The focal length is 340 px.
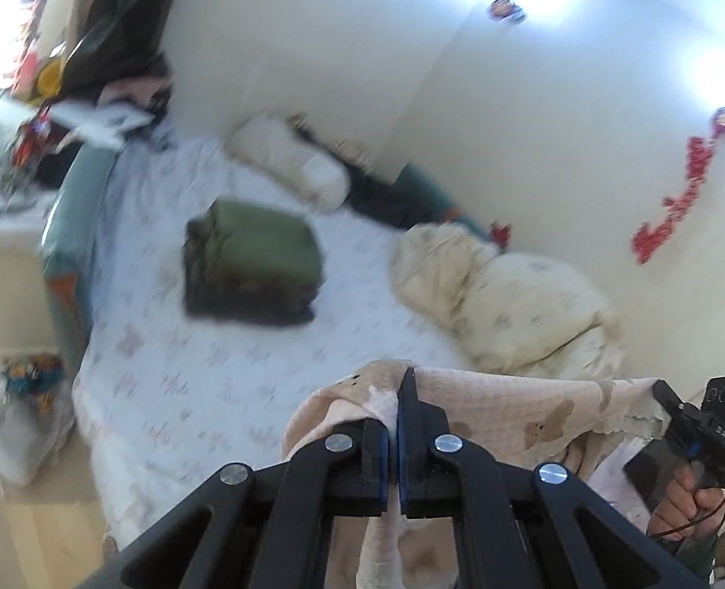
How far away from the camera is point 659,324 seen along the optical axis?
0.871m

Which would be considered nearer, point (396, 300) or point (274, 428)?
point (274, 428)

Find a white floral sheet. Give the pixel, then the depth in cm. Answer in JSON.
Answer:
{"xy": [223, 355], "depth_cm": 63.9}

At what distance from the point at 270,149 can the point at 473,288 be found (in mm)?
989

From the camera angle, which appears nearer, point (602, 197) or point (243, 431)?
point (243, 431)

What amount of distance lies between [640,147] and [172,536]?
149.5 cm

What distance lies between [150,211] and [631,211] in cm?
160.3

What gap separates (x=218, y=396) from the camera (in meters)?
0.568

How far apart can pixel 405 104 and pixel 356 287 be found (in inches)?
53.05

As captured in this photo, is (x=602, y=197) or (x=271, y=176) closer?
(x=602, y=197)

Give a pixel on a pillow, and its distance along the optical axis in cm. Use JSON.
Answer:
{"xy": [289, 164], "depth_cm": 130.6}

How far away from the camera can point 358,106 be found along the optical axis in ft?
5.421

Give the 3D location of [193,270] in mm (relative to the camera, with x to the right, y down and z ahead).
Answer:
(-361, -51, 656)

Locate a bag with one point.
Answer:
[21,403]

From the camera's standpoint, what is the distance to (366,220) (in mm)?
1460

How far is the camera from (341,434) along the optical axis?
0.279 feet

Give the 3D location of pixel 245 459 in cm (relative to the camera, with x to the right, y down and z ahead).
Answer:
(-20.4, 28.0, 50.3)

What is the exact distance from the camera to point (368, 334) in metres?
0.908

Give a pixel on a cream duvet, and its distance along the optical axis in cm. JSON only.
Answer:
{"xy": [514, 300], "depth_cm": 92.3}

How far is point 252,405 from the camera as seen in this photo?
59.3cm

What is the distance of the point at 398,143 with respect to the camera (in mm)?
1855
